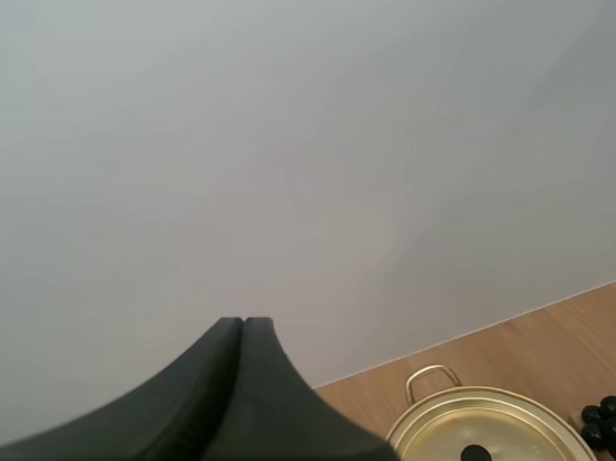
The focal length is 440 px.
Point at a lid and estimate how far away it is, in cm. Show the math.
Pixel: (466, 440)
Opposite edges: (391, 430), (572, 430)
Apparent size = 572 - 391 = 181 px
Physical size ~ 14.9 cm
Distance = focal length * physical size / apparent size = 440 * 14.9 / 181 = 36.2 cm
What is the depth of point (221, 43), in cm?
35.0
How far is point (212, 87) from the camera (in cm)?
36.7
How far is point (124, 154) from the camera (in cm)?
38.7
